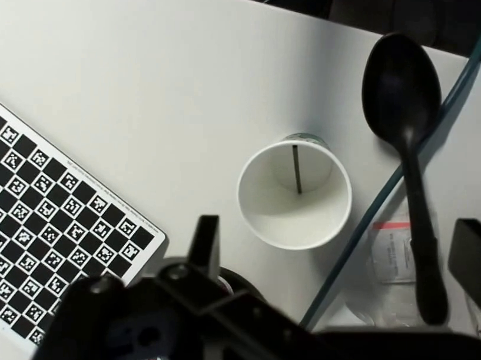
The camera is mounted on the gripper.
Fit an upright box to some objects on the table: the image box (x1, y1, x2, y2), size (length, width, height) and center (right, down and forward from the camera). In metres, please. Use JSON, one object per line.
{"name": "white paper cup", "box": [237, 134, 352, 250], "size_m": [0.086, 0.084, 0.112], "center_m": [0.050, 0.001, 0.382]}

